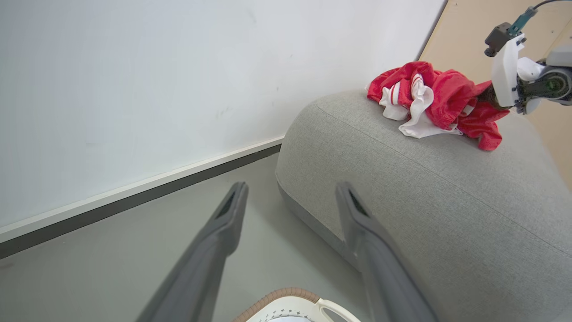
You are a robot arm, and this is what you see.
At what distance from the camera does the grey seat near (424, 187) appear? About 34.0 cm from the camera.
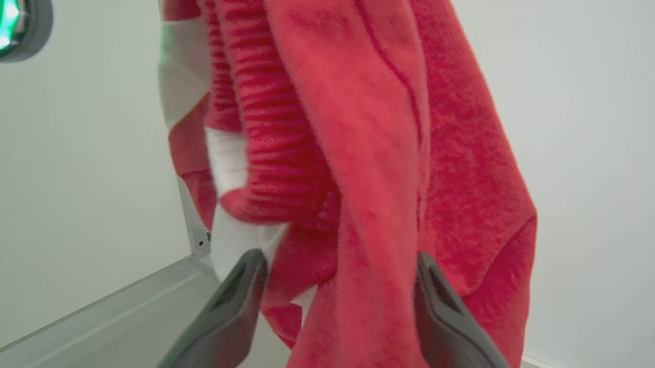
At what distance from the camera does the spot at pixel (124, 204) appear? About 73.9 cm from the camera.
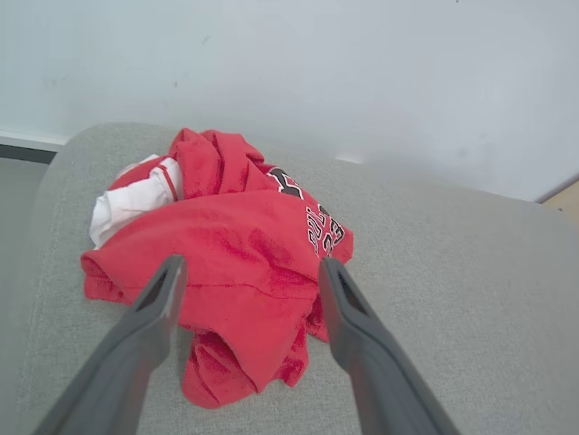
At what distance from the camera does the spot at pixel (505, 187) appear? About 81.3 cm from the camera.
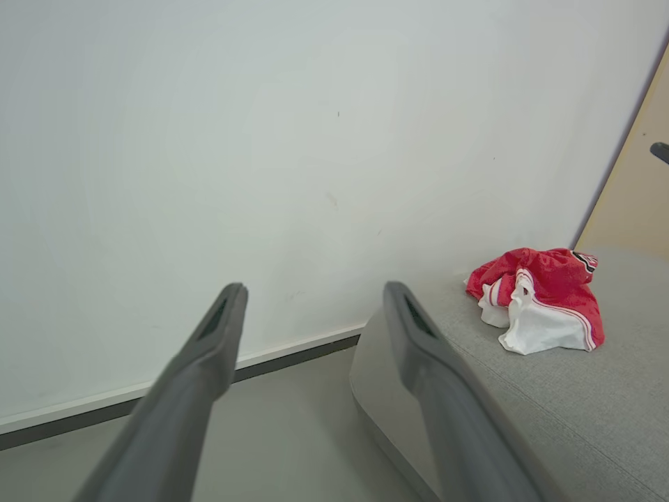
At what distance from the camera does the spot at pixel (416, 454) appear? About 53.4 cm from the camera.
